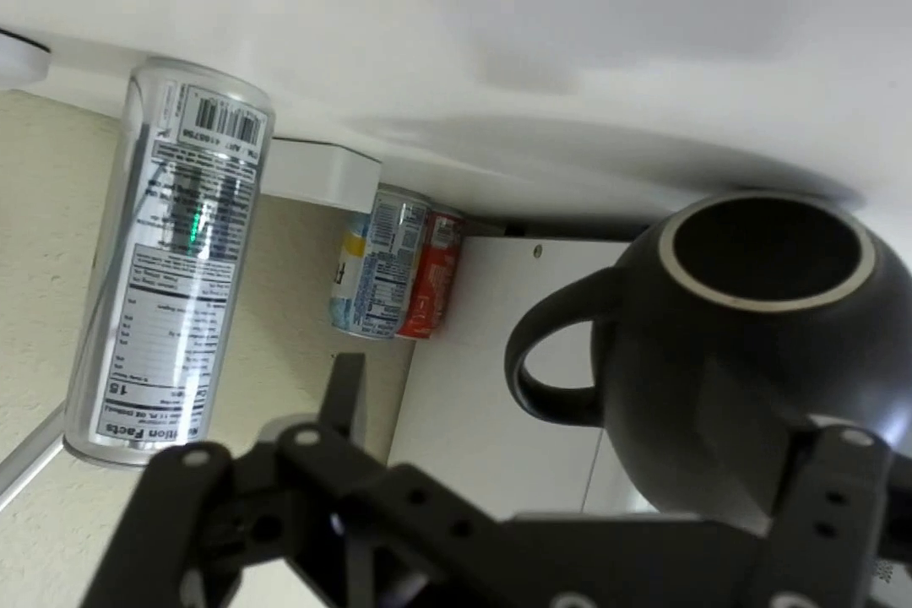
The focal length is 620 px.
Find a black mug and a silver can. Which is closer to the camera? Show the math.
Black mug: pixel (757, 309), depth ≈ 17.0 cm
Silver can: pixel (198, 119), depth ≈ 22.4 cm
Depths: 17.0 < 22.4
Closer to the camera: black mug
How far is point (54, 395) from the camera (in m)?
0.498
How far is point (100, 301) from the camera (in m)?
0.231
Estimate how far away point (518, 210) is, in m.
0.440
